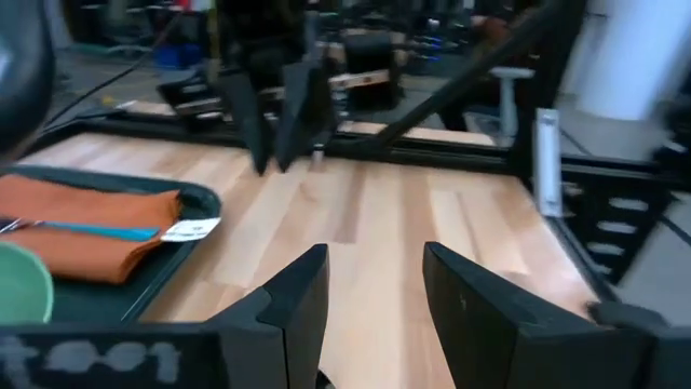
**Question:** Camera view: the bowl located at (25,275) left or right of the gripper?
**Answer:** That's left.

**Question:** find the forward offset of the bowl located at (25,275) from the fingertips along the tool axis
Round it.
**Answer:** I'd say 12 cm.

